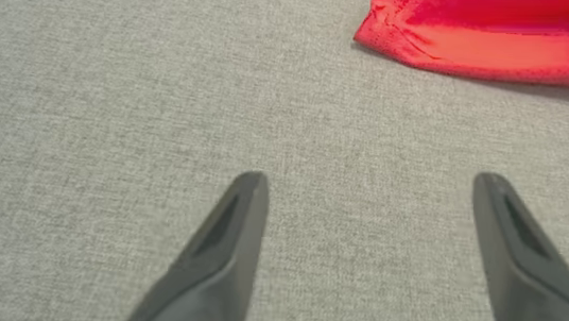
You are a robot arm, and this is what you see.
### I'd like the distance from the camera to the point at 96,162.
19.3 centimetres

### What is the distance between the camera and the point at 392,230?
18.8 centimetres

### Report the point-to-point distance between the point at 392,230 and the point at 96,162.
10.9 centimetres

